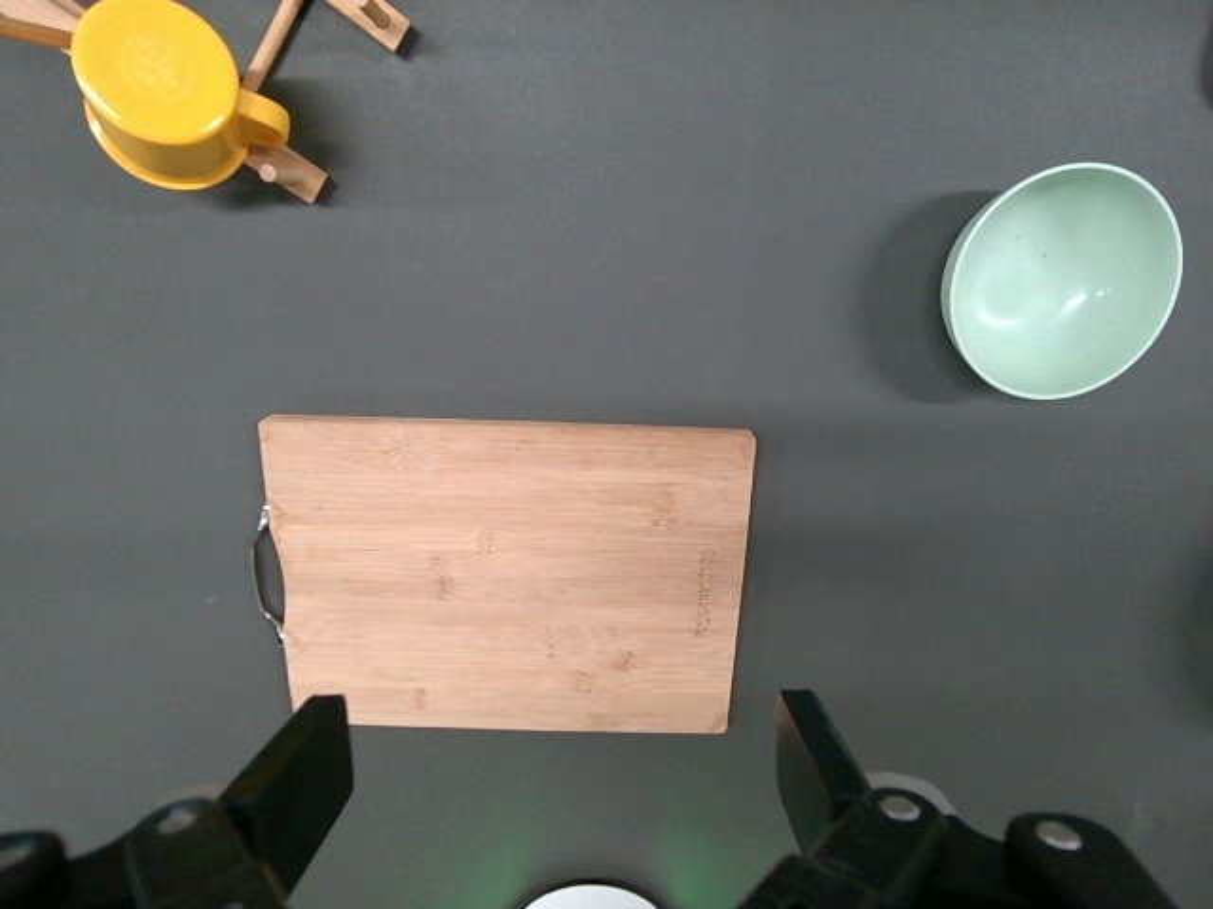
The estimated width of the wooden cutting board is 12.8 in.
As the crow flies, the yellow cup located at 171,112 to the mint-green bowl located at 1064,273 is 20.0 in.
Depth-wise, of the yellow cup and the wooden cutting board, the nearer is the yellow cup.
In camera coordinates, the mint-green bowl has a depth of 18.1 in.
